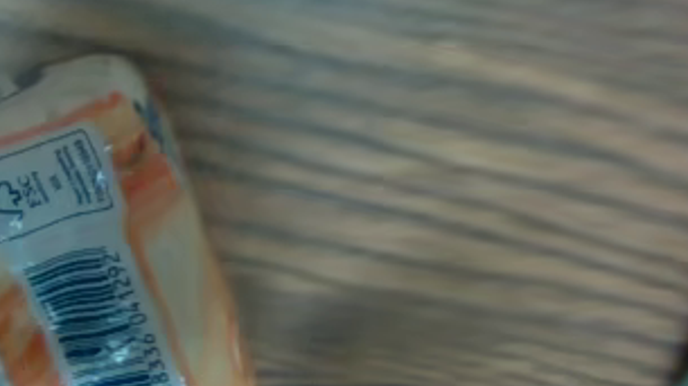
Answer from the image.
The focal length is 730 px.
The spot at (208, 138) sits 13.9 cm from the camera.
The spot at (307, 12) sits 14.0 cm from the camera.
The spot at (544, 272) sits 16.7 cm from the camera.
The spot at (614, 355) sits 17.6 cm from the camera.
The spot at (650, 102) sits 16.5 cm from the camera.
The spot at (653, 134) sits 16.7 cm from the camera.
